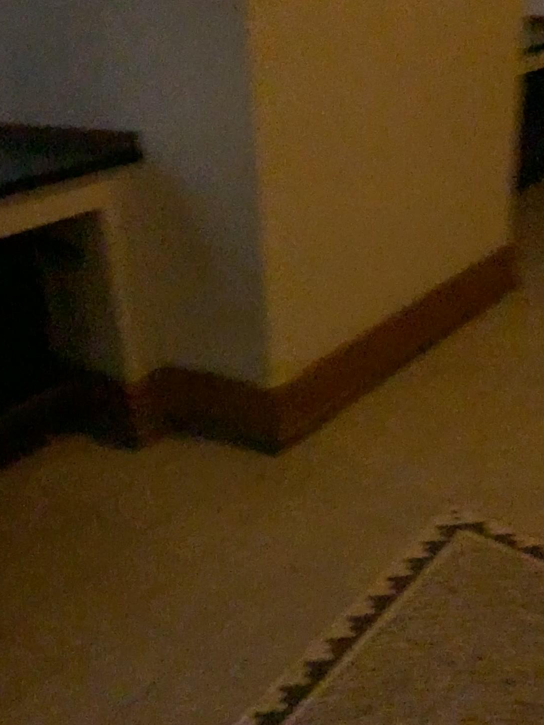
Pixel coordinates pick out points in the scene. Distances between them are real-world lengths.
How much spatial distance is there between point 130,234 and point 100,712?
133cm

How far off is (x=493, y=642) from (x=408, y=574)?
27 cm

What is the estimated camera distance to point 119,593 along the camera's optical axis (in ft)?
6.47

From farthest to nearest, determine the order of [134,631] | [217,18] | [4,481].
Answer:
1. [4,481]
2. [217,18]
3. [134,631]

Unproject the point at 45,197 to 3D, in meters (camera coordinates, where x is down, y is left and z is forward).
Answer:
(-0.45, 0.61, 2.17)

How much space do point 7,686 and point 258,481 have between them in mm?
880

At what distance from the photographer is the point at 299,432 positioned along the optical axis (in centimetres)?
254

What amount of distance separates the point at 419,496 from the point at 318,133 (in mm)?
1080

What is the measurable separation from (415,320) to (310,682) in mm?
1629

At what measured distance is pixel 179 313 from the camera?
247 centimetres

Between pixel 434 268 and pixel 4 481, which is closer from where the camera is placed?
pixel 4 481

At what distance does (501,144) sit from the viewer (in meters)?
3.30

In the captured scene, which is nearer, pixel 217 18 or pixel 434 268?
pixel 217 18

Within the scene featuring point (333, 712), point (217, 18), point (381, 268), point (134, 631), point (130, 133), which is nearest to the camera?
point (333, 712)

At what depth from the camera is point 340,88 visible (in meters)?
2.34

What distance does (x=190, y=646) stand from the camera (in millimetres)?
1806

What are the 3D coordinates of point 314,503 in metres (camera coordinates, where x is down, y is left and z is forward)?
(0.39, -0.12, 2.24)

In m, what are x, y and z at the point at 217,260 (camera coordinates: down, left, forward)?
(-0.30, 0.16, 2.33)

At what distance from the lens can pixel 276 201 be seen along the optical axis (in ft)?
7.36

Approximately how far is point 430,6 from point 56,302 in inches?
61.2

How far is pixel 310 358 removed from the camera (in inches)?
101

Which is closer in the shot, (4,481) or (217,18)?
(217,18)

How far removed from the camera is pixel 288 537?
2.12 metres
